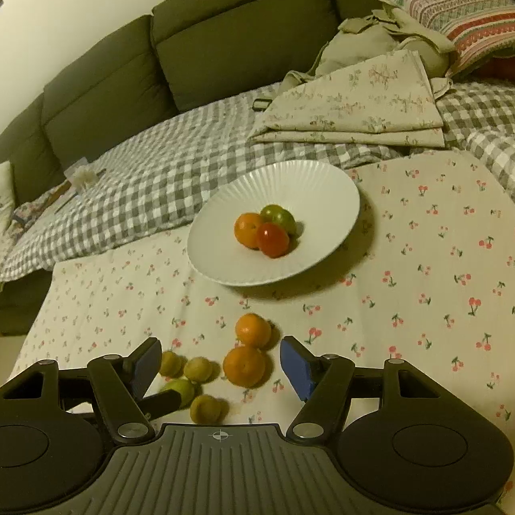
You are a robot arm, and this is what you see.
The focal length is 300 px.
Where is the white plate near <322, 197> relative to the orange fruit near <244, 364> in the image, left or right? Format: JSON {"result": "right"}
If someone dragged the white plate near <322, 197> to the yellow-green fruit near <204, 408>, would that drag bring the object closer to the camera or farther from it? Format: JSON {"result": "closer"}
Is the width of the orange fruit near <244, 364> shorter than 17 millimeters? Format: JSON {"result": false}
Which side is the white plate near <322, 197> on compared to the yellow-green fruit near <204, 408> in the image, right or left? Format: JSON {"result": "right"}
Horizontally in the photo, is the path from the small yellow fruit near <170, 362> to the white plate near <322, 197> to the right or to the left? Format: JSON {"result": "right"}
To head to the orange fruit near <244, 364>, should the white plate near <322, 197> move down or up in the image? Format: JSON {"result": "down"}
If someone slid the white plate near <322, 197> over to the yellow-green fruit near <204, 408>, would it travel up or down in the frame? Format: JSON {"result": "down"}
